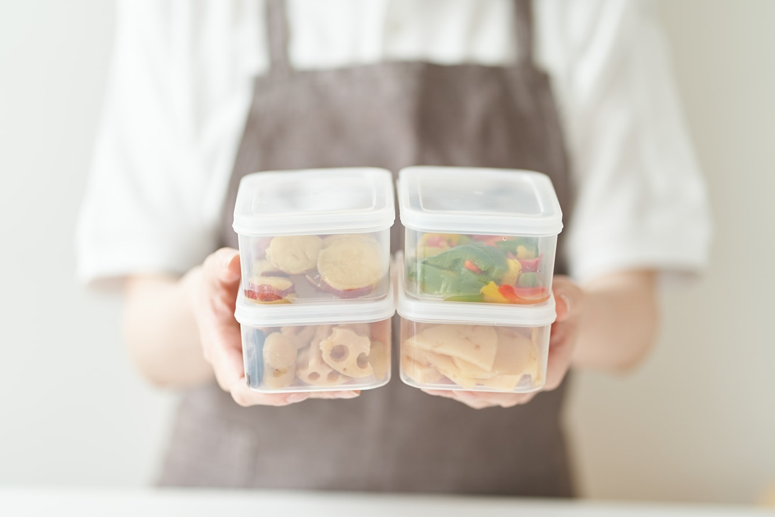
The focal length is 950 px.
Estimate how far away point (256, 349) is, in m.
0.624
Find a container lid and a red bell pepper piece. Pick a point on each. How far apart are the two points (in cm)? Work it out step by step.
Container lid: pixel (478, 201), depth ≈ 63.5 cm
Red bell pepper piece: pixel (523, 295), depth ≈ 61.2 cm
Gap in the image plane ≈ 6.7 cm
Depth gap = 63.5 − 61.2 = 2.3 cm
Straight-line distance = √(gap in the image plane² + depth gap²) = √(6.7² + 2.3²) = 7.1 cm
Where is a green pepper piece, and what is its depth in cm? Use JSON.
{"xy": [472, 262], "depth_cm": 60.4}
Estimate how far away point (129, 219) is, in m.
0.896
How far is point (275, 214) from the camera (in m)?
0.608
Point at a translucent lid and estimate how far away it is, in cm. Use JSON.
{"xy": [315, 201], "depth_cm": 62.8}
